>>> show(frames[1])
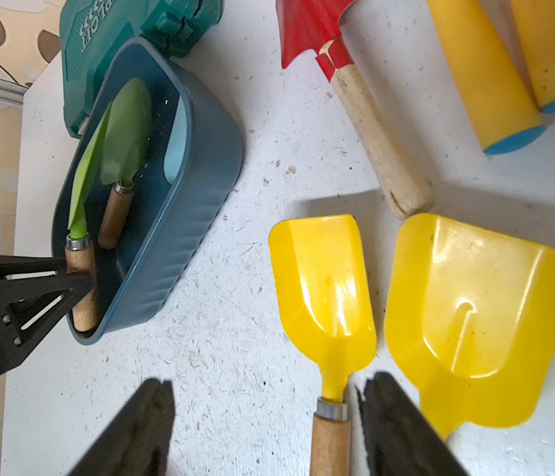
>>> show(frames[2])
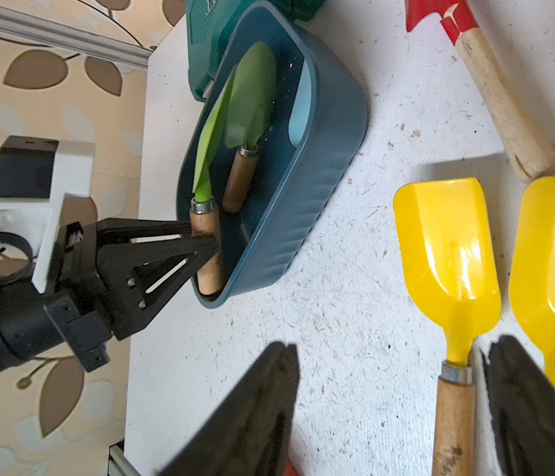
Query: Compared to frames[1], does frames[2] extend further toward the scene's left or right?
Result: Left
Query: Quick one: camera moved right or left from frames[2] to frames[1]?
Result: Right
